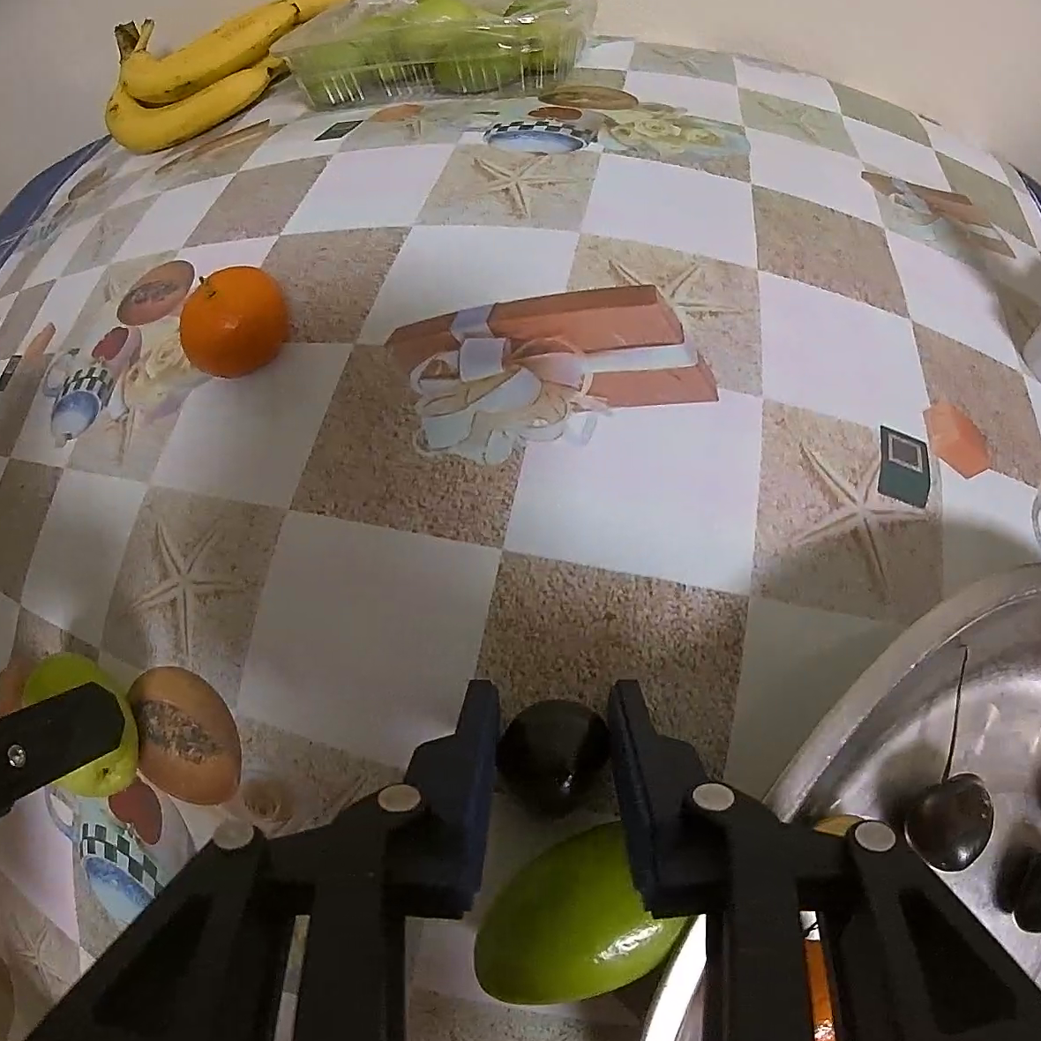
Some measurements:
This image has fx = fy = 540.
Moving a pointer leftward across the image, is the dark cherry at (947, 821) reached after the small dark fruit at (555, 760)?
no
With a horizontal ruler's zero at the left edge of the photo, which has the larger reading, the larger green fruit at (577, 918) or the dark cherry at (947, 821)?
the dark cherry
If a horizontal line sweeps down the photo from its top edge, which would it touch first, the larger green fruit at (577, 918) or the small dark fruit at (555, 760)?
the small dark fruit
